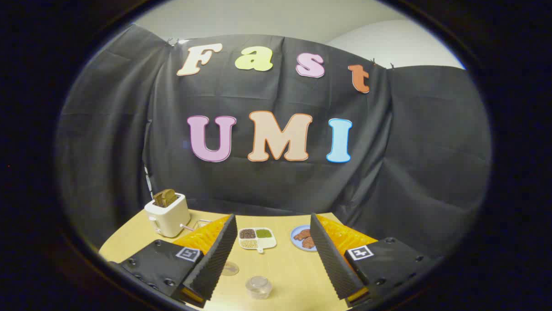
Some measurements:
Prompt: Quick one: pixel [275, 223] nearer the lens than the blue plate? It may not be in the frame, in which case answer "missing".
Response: no

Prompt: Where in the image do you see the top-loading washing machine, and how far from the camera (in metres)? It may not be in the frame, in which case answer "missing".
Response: missing

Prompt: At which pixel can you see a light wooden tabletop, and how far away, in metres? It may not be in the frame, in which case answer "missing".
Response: [288, 266], 0.390 m

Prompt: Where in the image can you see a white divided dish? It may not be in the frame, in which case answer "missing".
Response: [257, 239]

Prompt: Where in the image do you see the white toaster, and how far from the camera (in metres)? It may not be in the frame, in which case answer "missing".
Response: [167, 214], 0.428 m

